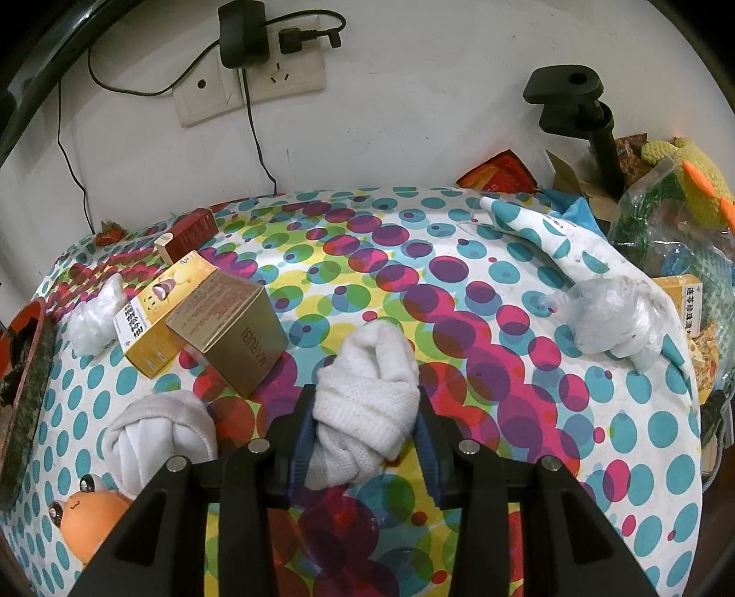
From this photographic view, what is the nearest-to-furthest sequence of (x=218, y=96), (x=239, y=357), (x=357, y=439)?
1. (x=357, y=439)
2. (x=239, y=357)
3. (x=218, y=96)

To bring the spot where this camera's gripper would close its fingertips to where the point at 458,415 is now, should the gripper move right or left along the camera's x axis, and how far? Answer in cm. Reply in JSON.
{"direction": "right", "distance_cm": 4.4}

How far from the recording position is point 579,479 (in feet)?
0.288

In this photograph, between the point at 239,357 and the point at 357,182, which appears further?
the point at 357,182

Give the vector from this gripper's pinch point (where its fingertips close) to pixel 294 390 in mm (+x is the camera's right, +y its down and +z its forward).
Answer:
(-36, 1, 10)

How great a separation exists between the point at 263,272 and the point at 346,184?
15.1cm

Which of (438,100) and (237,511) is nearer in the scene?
(237,511)

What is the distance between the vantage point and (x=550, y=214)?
0.213 metres

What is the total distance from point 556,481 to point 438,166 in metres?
0.296

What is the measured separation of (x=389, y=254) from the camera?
0.670 ft

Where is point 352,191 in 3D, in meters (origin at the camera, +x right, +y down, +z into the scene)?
(-0.011, -0.134, 0.279)

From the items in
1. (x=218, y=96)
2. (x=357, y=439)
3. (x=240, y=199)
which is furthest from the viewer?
(x=240, y=199)

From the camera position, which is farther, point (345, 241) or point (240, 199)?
point (240, 199)

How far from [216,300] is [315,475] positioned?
0.091 m

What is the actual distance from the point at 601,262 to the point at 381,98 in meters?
0.237

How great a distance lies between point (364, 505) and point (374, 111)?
0.306 metres

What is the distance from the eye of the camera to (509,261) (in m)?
0.189

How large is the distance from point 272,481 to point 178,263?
0.179 m

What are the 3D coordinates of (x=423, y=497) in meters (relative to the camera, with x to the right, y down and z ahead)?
(0.026, 0.075, 0.099)

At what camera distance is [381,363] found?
11.0 cm

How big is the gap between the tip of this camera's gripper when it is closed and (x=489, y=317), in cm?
8.9

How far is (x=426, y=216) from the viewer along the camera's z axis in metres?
0.237

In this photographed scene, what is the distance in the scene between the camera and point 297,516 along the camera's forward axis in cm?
9.7

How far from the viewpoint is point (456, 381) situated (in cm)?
13.3

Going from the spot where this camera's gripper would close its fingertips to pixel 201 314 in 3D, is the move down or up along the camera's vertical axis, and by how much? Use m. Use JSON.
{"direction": "up", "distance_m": 0.038}

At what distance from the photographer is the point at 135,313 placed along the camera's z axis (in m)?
0.146

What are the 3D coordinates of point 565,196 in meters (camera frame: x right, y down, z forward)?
(0.219, -0.130, 0.225)
